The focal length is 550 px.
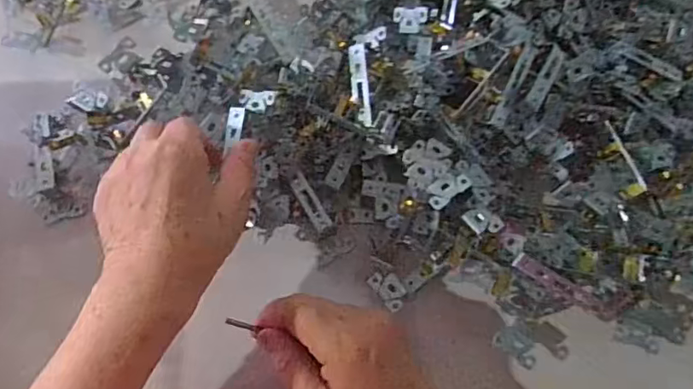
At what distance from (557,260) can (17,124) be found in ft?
1.525

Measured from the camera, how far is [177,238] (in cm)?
30.4

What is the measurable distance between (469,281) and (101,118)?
32.1cm

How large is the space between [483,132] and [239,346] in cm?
25.5

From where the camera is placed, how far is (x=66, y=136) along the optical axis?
17.01 inches

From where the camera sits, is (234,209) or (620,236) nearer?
(234,209)

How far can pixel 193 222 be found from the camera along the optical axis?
31.4cm

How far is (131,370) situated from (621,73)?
434mm

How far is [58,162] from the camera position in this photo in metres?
0.459

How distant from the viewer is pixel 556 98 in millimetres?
449

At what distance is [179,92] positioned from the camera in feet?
1.366

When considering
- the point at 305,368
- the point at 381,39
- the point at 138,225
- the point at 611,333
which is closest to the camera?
the point at 138,225

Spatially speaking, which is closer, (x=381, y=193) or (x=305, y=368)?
(x=305, y=368)

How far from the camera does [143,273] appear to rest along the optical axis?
300 mm

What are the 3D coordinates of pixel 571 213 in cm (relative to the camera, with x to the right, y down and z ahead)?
(18.2, 1.6, 44.4)

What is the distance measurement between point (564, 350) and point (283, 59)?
31.9 cm

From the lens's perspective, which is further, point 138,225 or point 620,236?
point 620,236

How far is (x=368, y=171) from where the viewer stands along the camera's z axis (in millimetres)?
442

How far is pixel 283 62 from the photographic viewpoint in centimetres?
45.0

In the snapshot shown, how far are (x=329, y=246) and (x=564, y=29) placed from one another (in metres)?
0.280

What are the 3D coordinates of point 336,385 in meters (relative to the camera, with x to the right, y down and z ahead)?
(-0.006, 0.119, 0.340)

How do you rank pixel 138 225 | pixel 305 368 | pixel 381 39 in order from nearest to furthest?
1. pixel 138 225
2. pixel 305 368
3. pixel 381 39

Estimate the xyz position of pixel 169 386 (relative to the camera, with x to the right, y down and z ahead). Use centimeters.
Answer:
(-12.8, 13.9, 39.4)
